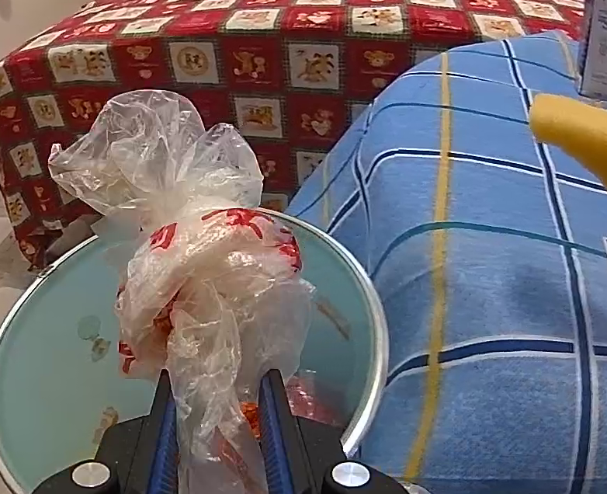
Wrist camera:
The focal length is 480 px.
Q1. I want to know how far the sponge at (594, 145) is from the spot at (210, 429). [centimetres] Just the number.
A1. 17.7

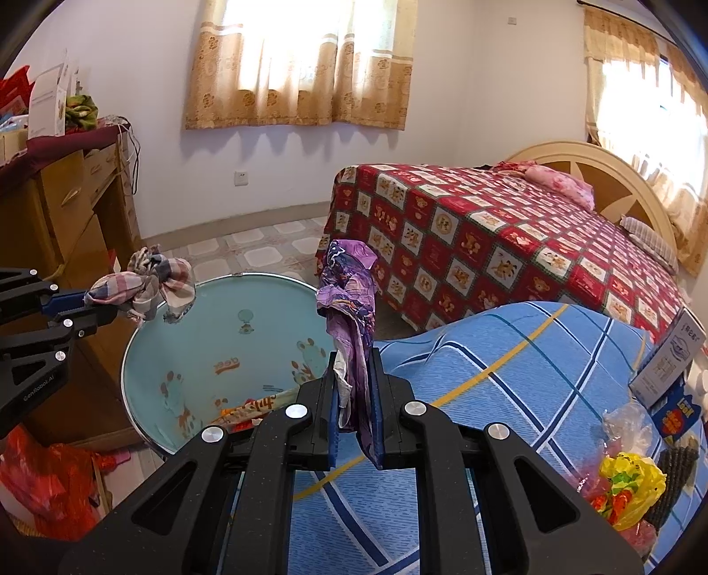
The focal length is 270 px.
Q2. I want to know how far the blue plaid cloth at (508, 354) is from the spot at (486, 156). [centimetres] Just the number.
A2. 270.9

